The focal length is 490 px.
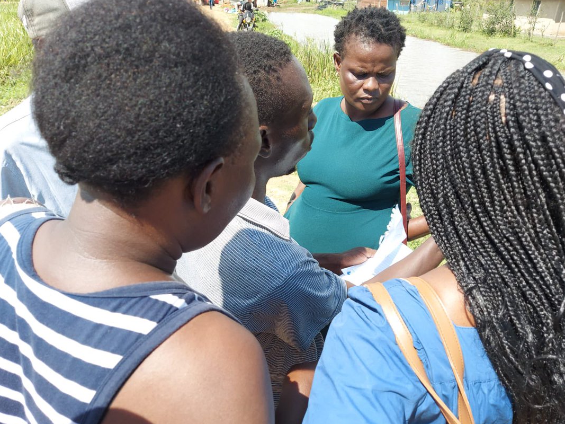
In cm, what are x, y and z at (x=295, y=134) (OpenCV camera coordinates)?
(5, -30, 190)

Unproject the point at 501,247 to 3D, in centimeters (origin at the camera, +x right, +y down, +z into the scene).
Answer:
(54, 9, 119)

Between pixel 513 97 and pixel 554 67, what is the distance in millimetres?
226

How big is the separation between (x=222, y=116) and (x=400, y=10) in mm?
67877

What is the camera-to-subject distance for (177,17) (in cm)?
100

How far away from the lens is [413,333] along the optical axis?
115 cm

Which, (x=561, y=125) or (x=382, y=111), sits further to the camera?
(x=382, y=111)

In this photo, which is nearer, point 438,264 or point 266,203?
point 438,264

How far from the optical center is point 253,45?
5.89ft

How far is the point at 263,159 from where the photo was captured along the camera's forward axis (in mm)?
1824

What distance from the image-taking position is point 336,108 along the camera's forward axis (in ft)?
10.5

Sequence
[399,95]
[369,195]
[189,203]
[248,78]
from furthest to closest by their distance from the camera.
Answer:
[399,95] → [369,195] → [248,78] → [189,203]

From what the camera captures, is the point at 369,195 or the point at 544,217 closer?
the point at 544,217

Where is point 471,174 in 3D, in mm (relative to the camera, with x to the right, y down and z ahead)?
(468, -92, 1203)

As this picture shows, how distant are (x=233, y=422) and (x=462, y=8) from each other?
4129cm

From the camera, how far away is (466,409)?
3.76 feet

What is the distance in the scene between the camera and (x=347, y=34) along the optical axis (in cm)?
317

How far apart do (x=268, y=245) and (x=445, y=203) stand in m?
0.53

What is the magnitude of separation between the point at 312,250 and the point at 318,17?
162 feet

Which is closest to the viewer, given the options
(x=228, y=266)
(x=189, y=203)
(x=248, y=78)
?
(x=189, y=203)

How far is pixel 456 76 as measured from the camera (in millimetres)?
1284

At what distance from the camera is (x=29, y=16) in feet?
7.43

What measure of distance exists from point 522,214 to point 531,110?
0.25 meters
